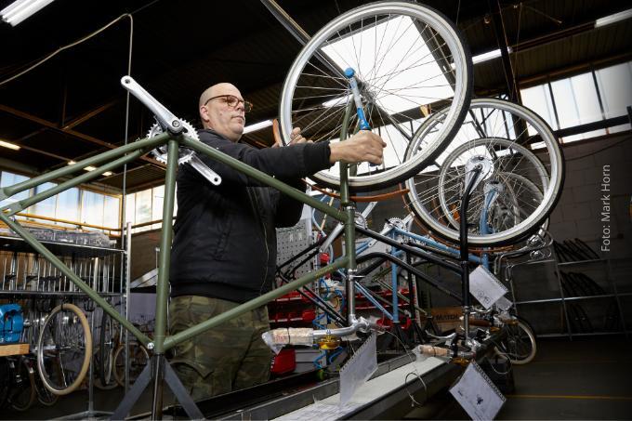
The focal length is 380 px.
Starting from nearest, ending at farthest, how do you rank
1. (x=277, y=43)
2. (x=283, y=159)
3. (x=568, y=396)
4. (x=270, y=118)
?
1. (x=283, y=159)
2. (x=568, y=396)
3. (x=277, y=43)
4. (x=270, y=118)

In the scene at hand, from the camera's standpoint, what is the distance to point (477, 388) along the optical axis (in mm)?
1293

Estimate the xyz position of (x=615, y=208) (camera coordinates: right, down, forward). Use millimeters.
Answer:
(4869, -30, 6203)

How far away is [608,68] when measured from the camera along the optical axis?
277 inches

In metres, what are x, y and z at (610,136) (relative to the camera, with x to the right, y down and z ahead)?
(4.97, -1.26, 6.45)

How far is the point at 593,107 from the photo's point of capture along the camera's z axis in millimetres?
6953

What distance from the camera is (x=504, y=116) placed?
7.59 feet

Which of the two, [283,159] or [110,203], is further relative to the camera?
[110,203]

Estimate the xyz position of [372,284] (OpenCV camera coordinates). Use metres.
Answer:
(0.61, 0.81, 4.17)

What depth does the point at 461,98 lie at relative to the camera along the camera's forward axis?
131 centimetres

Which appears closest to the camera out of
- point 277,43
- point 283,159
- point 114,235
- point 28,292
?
point 283,159

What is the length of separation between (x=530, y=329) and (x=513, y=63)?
5.20 meters

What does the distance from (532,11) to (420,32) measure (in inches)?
215

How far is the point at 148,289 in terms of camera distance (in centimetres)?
501

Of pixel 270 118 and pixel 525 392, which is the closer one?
pixel 525 392

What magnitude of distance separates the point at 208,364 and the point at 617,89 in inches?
335

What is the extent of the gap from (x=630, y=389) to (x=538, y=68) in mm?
6652

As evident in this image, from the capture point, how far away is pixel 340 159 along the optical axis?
3.32ft

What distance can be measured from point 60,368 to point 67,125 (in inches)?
190

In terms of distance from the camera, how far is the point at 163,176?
12.5 m

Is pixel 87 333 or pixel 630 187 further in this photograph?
pixel 630 187

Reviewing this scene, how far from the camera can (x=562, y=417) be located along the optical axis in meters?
2.04

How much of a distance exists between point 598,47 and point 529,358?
6.02 meters
